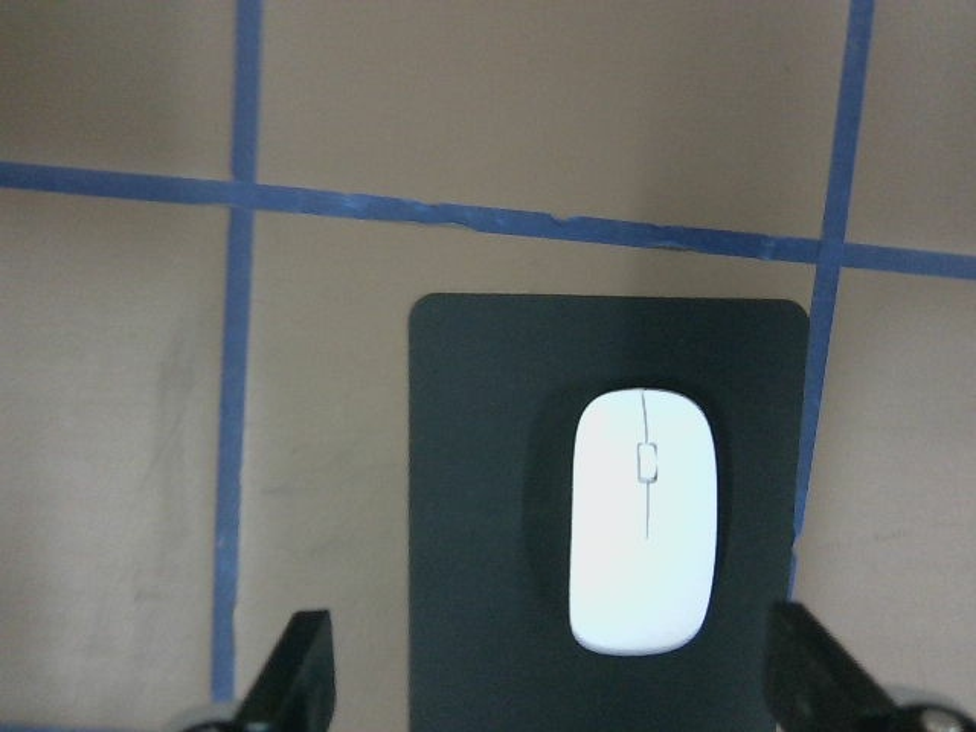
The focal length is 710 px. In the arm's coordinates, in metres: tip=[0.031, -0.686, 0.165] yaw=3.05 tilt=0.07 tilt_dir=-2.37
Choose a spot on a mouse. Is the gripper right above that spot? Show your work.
Mouse: pixel (645, 476)
Spot straight below the gripper: (503, 470)
Error right in the picture: about 0.057 m
Error up in the picture: about 0.004 m
Picture right, in the arm's axes = (cos(yaw), sin(yaw)) = (cos(3.05), sin(3.05)) = (-0.996, 0.091)
Picture up, in the arm's axes = (-sin(yaw), cos(yaw)) = (-0.091, -0.996)
Move = error right * picture right + error up * picture up = 0.057 * (-0.996, 0.091) + 0.004 * (-0.091, -0.996) = (-0.057, 0.001) m
Goal = tip + move = (0.031, -0.686) + (-0.057, 0.001) = (-0.026, -0.685) m
Distance to move = sqrt((-0.057)^2 + 0.001^2) = 0.057 m
Lined up (within 0.02 m)? 0.057 >= 0.02, so no
